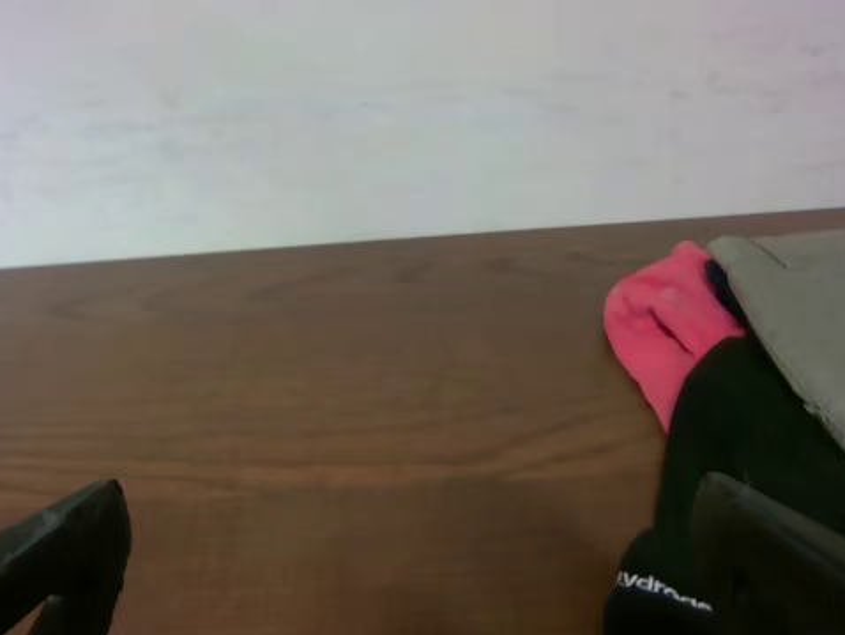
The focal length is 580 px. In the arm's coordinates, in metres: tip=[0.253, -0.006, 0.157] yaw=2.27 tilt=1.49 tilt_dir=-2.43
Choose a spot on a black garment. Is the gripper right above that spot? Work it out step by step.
Black garment: at (746, 434)
Where the gripper would land: below the image
Offset right in the image ≈ 0.171 m
Offset up in the image ≈ 0.176 m
Image right, in the arm's axes = (cos(yaw), sin(yaw)) = (cos(2.27), sin(2.27)) = (-0.644, 0.765)
Image up, in the arm's axes = (-sin(yaw), cos(yaw)) = (-0.765, -0.644)
Move = offset right × image right + offset up × image up = 0.171 × (-0.644, 0.765) + 0.176 × (-0.765, -0.644) = (-0.245, 0.017) m
Target = tip + move = (0.253, -0.006) + (-0.245, 0.017) = (0.008, 0.011) m
Distance to move = √((-0.245)² + 0.017²) = 0.246 m
Lined up (within 0.02 m)? 0.246 ≥ 0.02, so no
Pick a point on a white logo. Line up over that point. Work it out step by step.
White logo: at (640, 582)
Where the gripper would land: below the image
Offset right in the image ≈ 0.089 m
Offset up in the image ≈ 0.098 m
Image right, in the arm's axes = (cos(yaw), sin(yaw)) = (cos(2.27), sin(2.27)) = (-0.644, 0.765)
Image up, in the arm's axes = (-sin(yaw), cos(yaw)) = (-0.765, -0.644)
Move = offset right × image right + offset up × image up = 0.089 × (-0.644, 0.765) + 0.098 × (-0.765, -0.644) = (-0.132, 0.005) m
Target = tip + move = (0.253, -0.006) + (-0.132, 0.005) = (0.121, -0.001) m
Distance to move = √((-0.132)² + 0.005²) = 0.132 m
Lined up before moving (within 0.02 m)? 0.132 ≥ 0.02, so no
